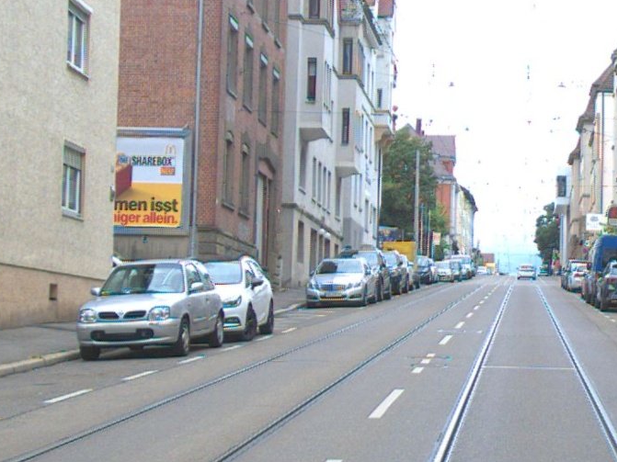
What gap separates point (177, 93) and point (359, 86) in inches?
1122

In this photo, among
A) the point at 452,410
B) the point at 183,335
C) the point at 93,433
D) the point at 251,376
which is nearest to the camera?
the point at 93,433

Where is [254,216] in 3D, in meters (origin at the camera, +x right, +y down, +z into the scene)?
(-1.74, -0.46, 50.06)

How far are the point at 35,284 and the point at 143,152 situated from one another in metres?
16.6

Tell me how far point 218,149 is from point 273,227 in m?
10.3

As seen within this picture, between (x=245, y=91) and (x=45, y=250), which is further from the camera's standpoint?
(x=245, y=91)

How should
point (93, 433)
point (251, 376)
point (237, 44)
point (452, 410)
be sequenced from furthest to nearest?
point (237, 44), point (251, 376), point (452, 410), point (93, 433)

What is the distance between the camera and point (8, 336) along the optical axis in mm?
26121

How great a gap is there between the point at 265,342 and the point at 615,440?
14.2 m

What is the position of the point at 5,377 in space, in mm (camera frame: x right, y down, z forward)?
(-3806, 1783, 19768)

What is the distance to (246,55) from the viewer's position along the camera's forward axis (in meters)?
48.2

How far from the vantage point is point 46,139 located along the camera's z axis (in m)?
28.8

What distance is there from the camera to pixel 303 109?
198 ft

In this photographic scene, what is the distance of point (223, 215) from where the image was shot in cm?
4511

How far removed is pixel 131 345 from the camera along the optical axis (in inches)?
882

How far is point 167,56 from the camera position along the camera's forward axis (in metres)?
44.8

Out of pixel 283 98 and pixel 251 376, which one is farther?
pixel 283 98

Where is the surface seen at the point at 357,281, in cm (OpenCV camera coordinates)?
(149, 147, 4565)

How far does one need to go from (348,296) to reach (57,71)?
1791 centimetres

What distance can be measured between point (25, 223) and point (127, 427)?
14.5m

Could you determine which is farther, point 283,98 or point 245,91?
point 283,98

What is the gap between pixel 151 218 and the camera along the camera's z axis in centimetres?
4436

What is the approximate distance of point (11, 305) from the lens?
27039 millimetres
